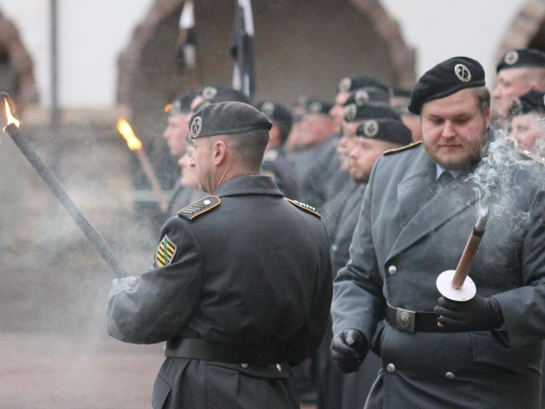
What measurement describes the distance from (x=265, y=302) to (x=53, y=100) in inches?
1175

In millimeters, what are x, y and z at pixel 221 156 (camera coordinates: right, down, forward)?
(-160, -152, 7866)

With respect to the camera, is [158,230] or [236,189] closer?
[236,189]

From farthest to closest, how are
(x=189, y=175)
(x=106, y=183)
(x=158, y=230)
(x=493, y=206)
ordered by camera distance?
(x=106, y=183), (x=158, y=230), (x=189, y=175), (x=493, y=206)

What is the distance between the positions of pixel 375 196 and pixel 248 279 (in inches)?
33.9

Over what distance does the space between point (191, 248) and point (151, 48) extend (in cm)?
3135

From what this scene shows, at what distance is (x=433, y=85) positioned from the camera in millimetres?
7665

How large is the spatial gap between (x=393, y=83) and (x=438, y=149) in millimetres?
32988

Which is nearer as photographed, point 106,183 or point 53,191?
point 53,191

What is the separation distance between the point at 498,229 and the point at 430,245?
248 millimetres

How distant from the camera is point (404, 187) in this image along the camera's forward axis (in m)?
7.95

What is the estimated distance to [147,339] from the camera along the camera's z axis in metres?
7.62

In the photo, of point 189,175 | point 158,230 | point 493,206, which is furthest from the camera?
point 158,230

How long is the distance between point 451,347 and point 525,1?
2944 cm

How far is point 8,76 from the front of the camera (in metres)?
45.1

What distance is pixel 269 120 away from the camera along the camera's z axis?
315 inches

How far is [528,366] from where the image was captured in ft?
25.1

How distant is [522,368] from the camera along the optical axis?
25.0ft

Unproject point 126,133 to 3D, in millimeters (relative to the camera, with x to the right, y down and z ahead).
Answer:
(-682, -332, 11737)

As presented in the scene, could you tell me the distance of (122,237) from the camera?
26.1 m

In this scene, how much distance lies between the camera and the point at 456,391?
757 cm

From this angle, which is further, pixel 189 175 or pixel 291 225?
pixel 189 175

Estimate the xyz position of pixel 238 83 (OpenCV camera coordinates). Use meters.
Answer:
(-0.22, -0.80, 16.66)
